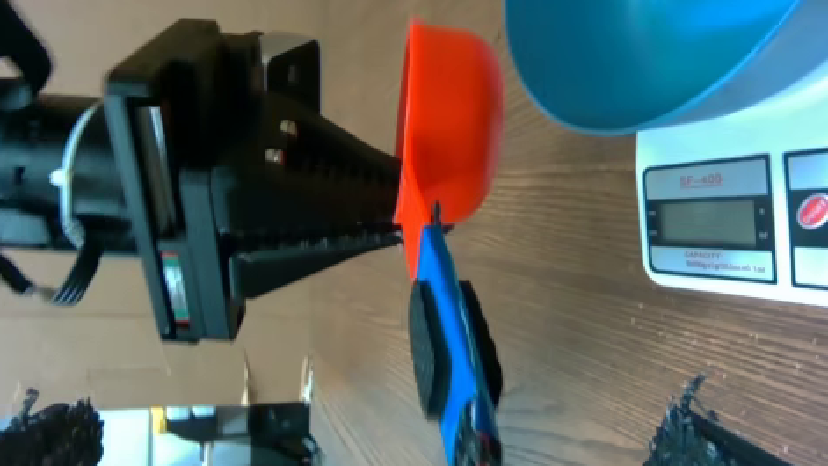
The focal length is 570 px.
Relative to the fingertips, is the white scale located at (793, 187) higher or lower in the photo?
higher
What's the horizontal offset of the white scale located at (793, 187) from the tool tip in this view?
16.9 centimetres right
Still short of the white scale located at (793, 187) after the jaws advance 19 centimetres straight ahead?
no
